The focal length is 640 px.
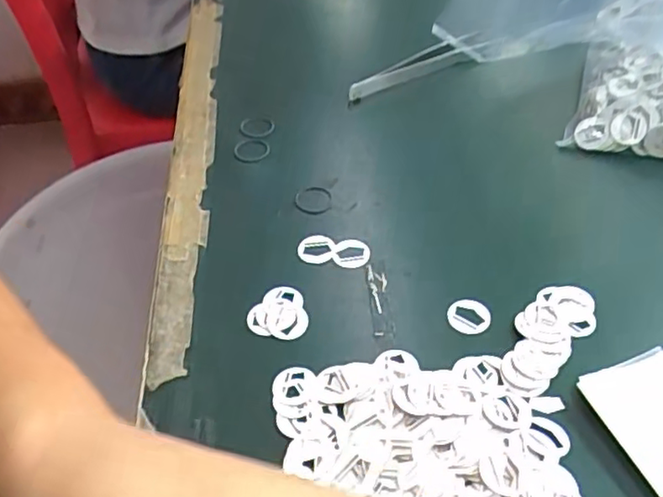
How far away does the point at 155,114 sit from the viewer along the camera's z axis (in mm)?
978

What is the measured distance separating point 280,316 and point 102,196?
719mm

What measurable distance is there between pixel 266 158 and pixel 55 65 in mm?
585

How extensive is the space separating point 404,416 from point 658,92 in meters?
0.239

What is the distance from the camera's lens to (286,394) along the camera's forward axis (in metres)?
0.260

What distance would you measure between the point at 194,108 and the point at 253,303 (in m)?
0.170

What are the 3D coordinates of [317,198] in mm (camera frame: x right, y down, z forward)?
(-8, -27, 339)

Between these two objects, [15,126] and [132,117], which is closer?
[132,117]

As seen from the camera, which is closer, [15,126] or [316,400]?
[316,400]

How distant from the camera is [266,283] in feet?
0.982

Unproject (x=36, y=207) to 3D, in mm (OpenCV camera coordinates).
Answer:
(-442, -61, 947)

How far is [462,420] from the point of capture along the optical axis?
0.792 ft

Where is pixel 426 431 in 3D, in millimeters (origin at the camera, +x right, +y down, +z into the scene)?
(35, 68, 237)

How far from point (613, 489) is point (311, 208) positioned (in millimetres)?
187

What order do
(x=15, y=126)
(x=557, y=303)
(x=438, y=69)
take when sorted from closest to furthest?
(x=557, y=303) < (x=438, y=69) < (x=15, y=126)

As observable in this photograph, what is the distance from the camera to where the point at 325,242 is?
0.315 meters

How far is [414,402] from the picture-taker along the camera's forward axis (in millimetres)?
243

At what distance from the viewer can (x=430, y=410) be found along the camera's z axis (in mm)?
241

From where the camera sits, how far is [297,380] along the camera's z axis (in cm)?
26.2

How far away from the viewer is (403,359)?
0.265 metres

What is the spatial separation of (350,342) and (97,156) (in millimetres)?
736

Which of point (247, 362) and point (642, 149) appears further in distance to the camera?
point (642, 149)

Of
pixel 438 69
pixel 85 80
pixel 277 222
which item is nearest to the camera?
pixel 277 222
